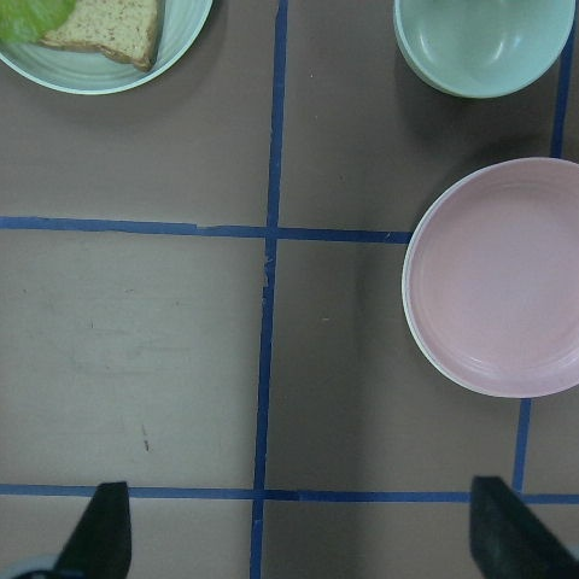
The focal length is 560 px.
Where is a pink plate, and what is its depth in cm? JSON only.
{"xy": [519, 272], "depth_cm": 49.0}
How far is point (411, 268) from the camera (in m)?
0.468
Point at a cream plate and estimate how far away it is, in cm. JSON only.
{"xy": [76, 72], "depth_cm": 45.2}
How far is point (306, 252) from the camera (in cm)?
48.7
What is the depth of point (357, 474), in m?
0.517
